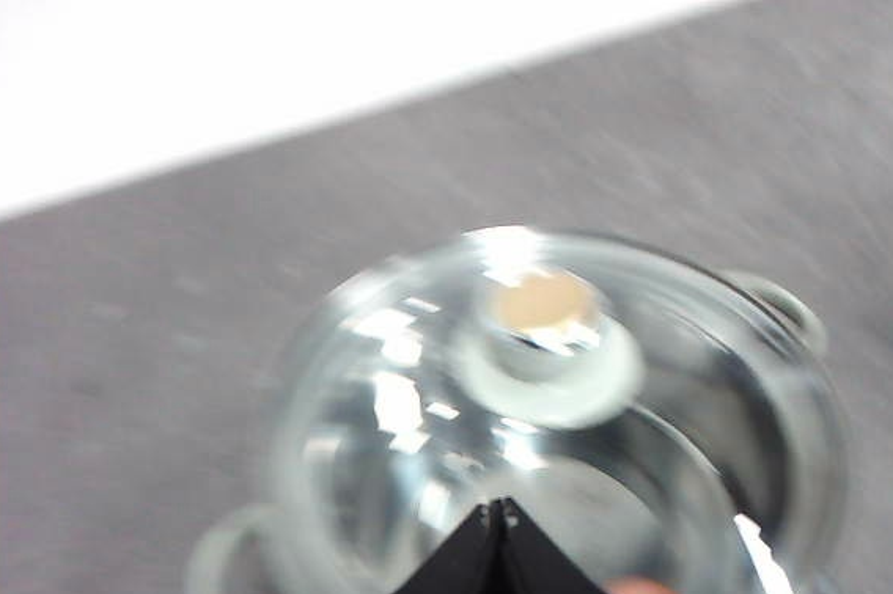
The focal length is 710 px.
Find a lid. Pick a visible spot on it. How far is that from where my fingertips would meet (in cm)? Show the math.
Where the fingertips would meet: pixel (496, 522), depth ≈ 13.3 cm
Lid: pixel (588, 377), depth ≈ 26.5 cm
Ahead = object depth - fingertip depth = 26.5 - 13.3 = 13.2 cm
Right of the fingertips ≈ 3.4 cm
Down from the fingertips ≈ -2.7 cm
Total distance = sqrt(ahead^2 + right^2 + down^2) = sqrt(13.2^2 + 3.4^2 + (-2.7)^2) = 13.9 cm
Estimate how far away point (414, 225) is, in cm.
62.4
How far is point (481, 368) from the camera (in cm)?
27.5
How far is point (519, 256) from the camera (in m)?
0.367
